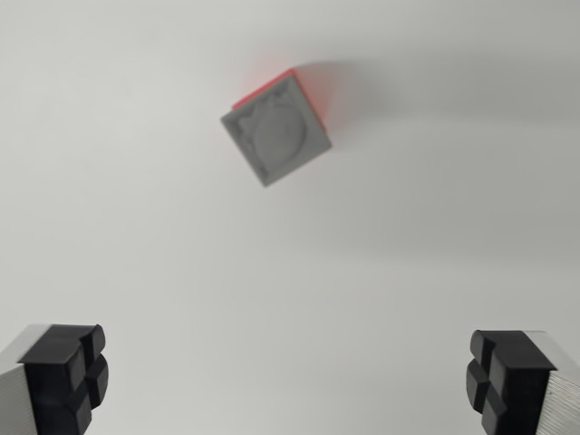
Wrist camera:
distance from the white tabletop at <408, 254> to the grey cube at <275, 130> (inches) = 8.1
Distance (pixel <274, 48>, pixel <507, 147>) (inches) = 8.7
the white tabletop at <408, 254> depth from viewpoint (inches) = 17.4
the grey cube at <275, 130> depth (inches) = 11.9
